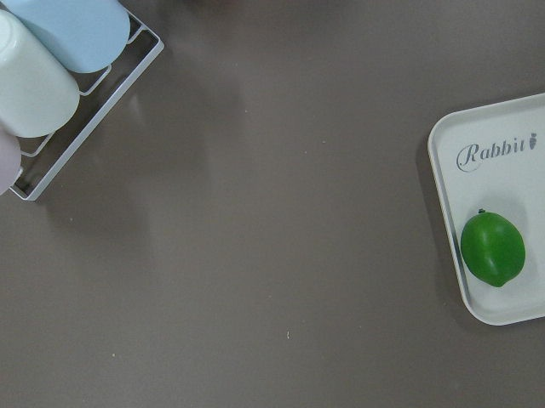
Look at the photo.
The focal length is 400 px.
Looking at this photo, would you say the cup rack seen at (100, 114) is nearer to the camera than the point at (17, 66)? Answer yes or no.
No
